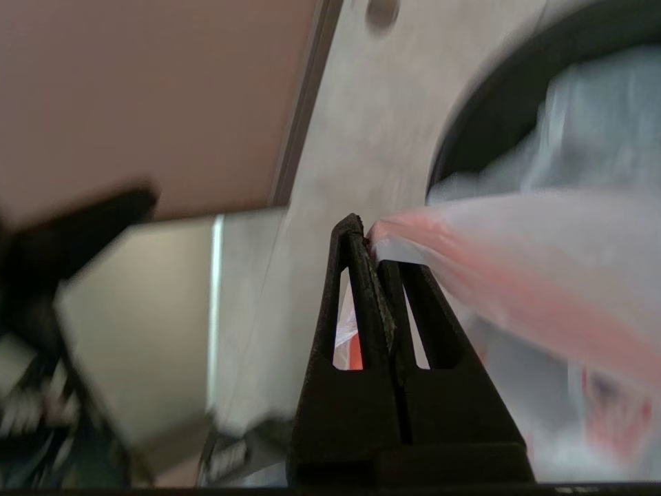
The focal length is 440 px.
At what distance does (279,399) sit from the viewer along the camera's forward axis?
3.032 feet

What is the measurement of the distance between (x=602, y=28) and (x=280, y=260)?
69.0cm

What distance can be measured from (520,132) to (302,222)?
21.18 inches

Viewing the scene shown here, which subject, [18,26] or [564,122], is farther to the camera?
[18,26]

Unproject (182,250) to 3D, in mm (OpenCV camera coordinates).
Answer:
(-329, 5, 992)

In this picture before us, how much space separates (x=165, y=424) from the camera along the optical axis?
1.254m

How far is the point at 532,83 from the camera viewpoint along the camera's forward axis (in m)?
0.266

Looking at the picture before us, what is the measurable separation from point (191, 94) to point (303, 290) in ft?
1.266

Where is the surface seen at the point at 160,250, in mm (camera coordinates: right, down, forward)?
(-368, 5, 964)

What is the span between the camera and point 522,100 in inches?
10.85

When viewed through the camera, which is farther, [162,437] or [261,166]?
[162,437]

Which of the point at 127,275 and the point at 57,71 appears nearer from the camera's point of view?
the point at 57,71

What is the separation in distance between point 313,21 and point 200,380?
98.5 centimetres

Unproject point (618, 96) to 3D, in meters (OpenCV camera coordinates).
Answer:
(0.156, -0.082, 0.236)

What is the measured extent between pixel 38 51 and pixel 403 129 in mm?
436

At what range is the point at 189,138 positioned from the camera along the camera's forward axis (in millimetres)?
649

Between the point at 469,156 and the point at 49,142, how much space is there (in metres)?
0.494

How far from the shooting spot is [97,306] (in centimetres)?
94.3

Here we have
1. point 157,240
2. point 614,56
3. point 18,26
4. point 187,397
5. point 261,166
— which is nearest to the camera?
point 614,56

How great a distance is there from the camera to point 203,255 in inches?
40.22

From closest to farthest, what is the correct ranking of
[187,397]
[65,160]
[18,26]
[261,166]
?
[18,26]
[65,160]
[261,166]
[187,397]

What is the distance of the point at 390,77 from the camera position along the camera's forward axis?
61.6cm

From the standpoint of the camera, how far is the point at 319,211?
766mm
